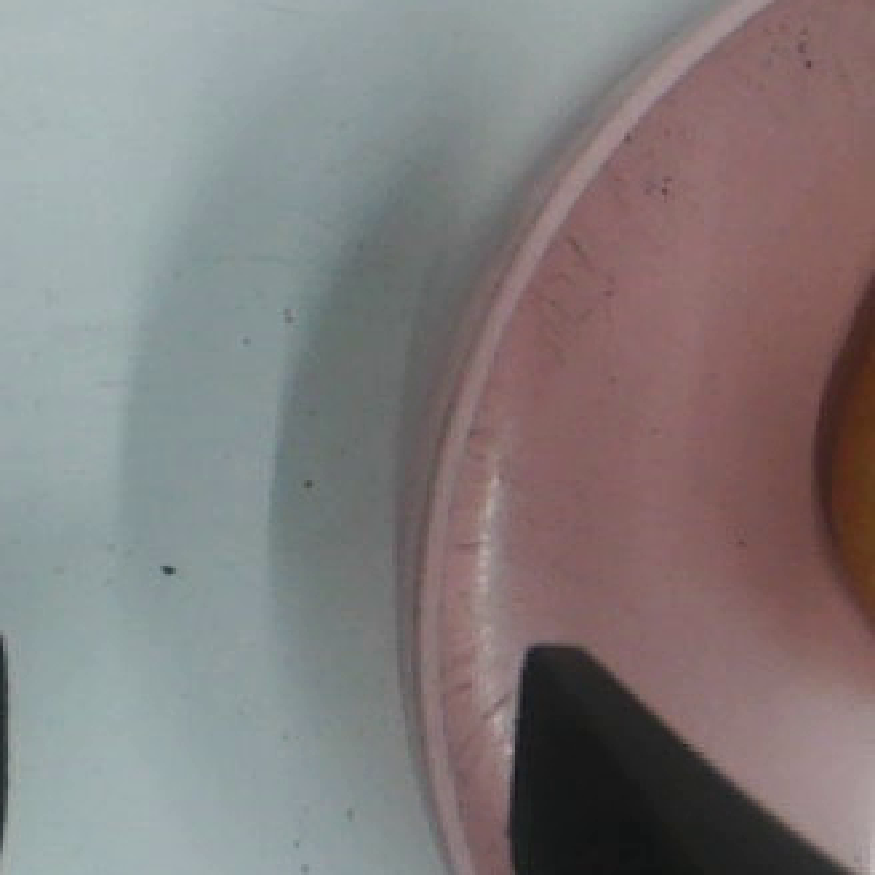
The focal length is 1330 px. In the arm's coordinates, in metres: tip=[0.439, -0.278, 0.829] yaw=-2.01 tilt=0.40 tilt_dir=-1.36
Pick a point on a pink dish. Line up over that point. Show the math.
Pink dish: at (625, 521)
Where the gripper would land: (107, 553)
Error right in the image ~ 0.078 m
Error up in the image ~ 0.001 m
Image right, in the arm's axes = (cos(yaw), sin(yaw)) = (cos(-2.01), sin(-2.01)) = (-0.425, -0.905)
Image up, in the arm's axes = (-sin(yaw), cos(yaw)) = (0.905, -0.425)
Move = error right * image right + error up * image up = 0.078 * (-0.425, -0.905) + 0.001 * (0.905, -0.425) = (-0.032, -0.071) m
Target = tip + move = (0.439, -0.278) + (-0.032, -0.071) = (0.407, -0.349) m
Distance to move = sqrt((-0.032)**2 + (-0.071)**2) = 0.078 m
Lined up before the move (within 0.02 m)? 0.078 >= 0.02, so no
